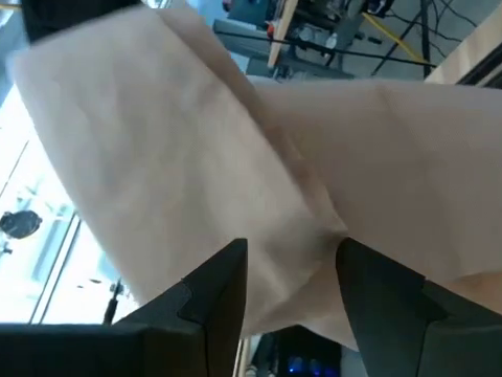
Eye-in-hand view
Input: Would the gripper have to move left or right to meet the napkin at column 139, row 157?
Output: Left
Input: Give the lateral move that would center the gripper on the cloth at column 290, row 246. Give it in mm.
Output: 3mm left
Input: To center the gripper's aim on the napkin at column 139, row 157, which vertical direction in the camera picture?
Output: Up
